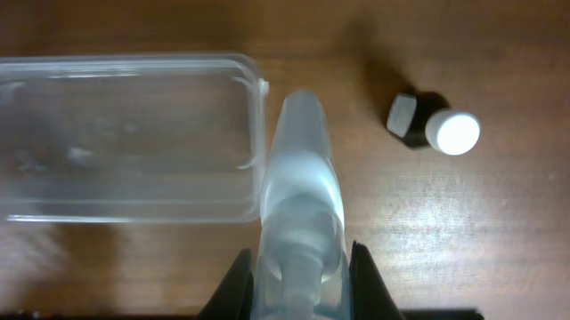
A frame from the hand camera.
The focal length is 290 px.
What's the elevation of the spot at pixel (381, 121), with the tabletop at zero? around 0mm
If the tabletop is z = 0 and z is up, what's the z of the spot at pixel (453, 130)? around 113mm
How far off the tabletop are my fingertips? around 233mm
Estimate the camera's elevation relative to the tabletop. around 314mm
